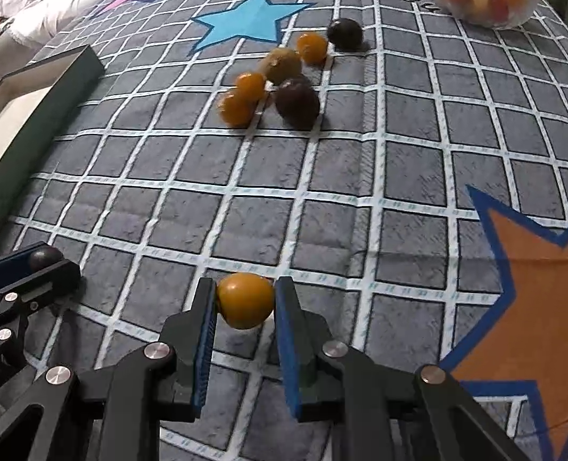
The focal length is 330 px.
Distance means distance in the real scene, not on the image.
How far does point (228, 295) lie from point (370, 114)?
0.135m

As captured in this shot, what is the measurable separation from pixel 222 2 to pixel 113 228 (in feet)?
0.945

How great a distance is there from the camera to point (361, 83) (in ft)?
0.640

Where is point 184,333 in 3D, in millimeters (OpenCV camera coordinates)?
(-26, 28, 83)

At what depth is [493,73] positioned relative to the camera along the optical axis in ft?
0.606

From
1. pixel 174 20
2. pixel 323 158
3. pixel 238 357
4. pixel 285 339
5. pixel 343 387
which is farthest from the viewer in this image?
pixel 174 20

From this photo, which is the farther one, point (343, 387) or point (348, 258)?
point (348, 258)

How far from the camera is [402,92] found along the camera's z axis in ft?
0.610

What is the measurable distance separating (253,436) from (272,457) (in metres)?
0.012

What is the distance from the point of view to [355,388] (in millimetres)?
66

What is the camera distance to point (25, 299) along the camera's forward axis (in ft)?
0.395

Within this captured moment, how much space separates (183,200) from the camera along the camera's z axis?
17.3cm

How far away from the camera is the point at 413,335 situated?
123 mm

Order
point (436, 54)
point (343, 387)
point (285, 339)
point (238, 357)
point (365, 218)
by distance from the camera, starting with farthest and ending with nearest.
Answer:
1. point (436, 54)
2. point (365, 218)
3. point (238, 357)
4. point (285, 339)
5. point (343, 387)

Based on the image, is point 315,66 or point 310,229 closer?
point 310,229

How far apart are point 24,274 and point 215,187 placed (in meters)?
0.128

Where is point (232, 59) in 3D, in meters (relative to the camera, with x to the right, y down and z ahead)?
(-0.038, -0.135, 0.231)

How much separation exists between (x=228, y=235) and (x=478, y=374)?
13.4 cm

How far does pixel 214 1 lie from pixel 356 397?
39.5 cm

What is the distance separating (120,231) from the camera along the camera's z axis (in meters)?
0.171

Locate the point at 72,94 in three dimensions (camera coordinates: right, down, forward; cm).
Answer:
(-19.6, -12.6, 24.0)

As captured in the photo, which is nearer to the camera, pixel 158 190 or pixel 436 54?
pixel 158 190

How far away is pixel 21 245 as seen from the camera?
0.180 metres
